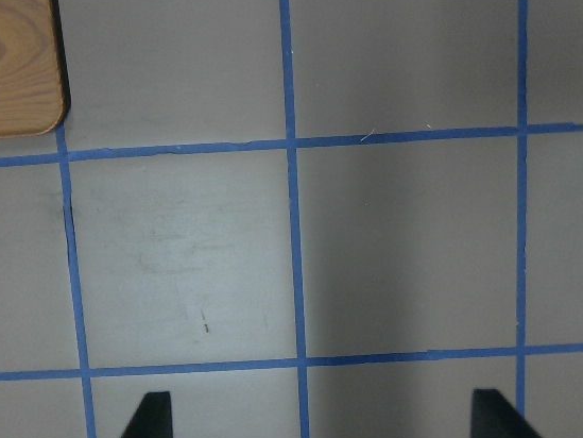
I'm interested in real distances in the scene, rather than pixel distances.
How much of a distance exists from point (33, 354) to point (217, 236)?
24.4 cm

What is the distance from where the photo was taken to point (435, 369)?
0.542 metres

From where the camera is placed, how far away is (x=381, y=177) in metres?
0.519

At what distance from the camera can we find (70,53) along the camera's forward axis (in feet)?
1.644

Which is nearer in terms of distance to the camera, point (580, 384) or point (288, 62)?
point (288, 62)

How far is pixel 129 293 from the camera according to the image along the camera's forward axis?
0.530 meters

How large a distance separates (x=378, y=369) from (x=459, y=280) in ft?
0.431

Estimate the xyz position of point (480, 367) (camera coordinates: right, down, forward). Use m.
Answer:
(0.208, 0.163, 0.543)

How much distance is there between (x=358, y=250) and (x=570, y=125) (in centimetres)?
25.4

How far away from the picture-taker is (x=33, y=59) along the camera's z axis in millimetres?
499

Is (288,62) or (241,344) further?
(241,344)

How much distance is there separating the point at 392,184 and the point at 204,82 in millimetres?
222

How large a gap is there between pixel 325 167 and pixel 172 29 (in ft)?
0.690

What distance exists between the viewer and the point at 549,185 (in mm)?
522

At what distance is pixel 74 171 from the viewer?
51.5 centimetres

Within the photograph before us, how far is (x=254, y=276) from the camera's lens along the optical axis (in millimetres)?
529

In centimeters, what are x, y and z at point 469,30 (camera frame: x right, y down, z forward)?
(18.1, -19.1, 50.3)

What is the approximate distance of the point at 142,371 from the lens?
54.0 centimetres

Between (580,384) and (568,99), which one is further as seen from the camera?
(580,384)

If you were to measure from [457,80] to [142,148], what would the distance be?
333mm

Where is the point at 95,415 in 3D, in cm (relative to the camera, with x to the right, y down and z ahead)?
(-22.0, 22.0, 54.5)
